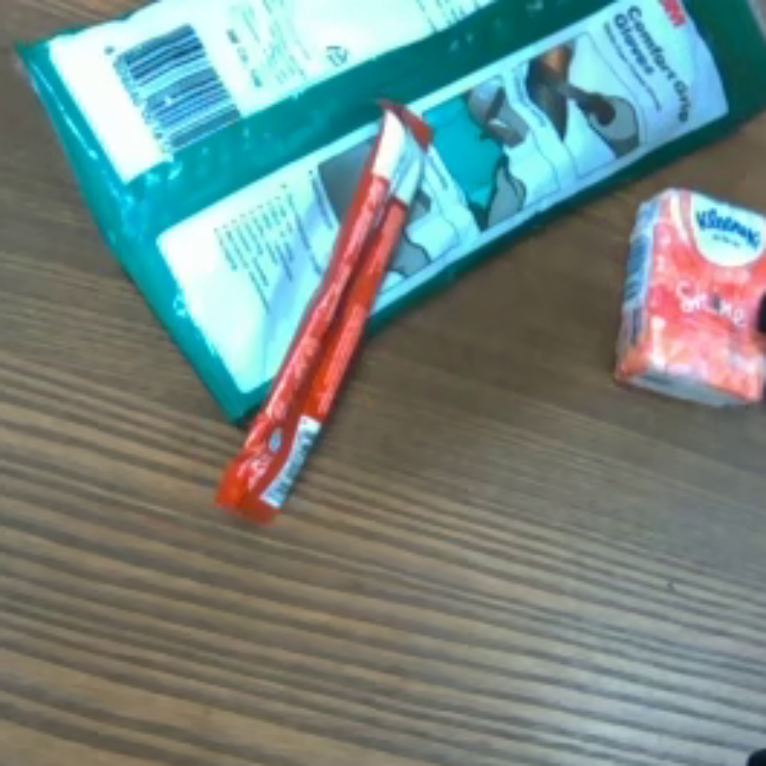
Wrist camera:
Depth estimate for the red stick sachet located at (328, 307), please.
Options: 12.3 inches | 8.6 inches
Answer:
12.3 inches
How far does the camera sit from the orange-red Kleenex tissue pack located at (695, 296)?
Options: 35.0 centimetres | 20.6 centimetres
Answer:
35.0 centimetres
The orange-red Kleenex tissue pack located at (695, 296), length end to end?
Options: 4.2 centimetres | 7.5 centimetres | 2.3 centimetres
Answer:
7.5 centimetres
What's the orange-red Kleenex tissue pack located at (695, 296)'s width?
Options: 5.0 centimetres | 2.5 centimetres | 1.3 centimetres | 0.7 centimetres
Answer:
5.0 centimetres
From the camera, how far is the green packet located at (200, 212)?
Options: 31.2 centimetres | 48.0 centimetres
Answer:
31.2 centimetres
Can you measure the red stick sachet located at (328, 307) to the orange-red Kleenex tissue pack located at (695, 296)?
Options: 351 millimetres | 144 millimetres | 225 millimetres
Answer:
144 millimetres
